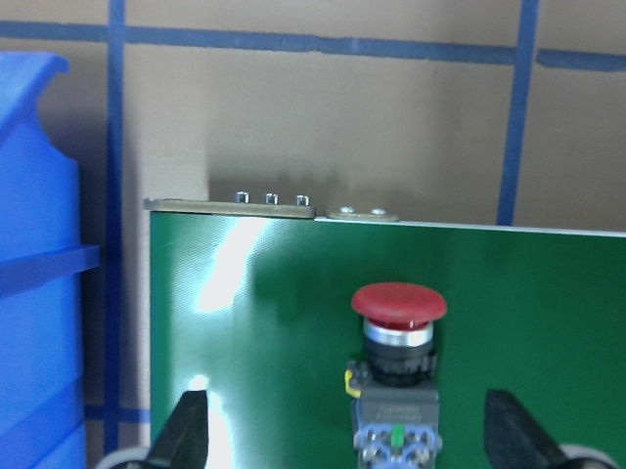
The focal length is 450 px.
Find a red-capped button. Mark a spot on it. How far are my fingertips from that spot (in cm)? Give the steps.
Where the fingertips would meet: pixel (350, 398), depth ≈ 16.0 cm
Red-capped button: pixel (394, 305), depth ≈ 20.2 cm
Ahead = object depth − fingertip depth = 20.2 − 16.0 = 4.2 cm
Right of the fingertips ≈ 2.3 cm
Down from the fingertips ≈ -2.7 cm
Straight-line distance = √(ahead² + right² + down²) = √(4.2² + 2.3² + (-2.7)²) = 5.5 cm
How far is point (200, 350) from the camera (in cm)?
21.9
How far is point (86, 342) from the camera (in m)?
0.293
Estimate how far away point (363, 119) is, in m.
0.270
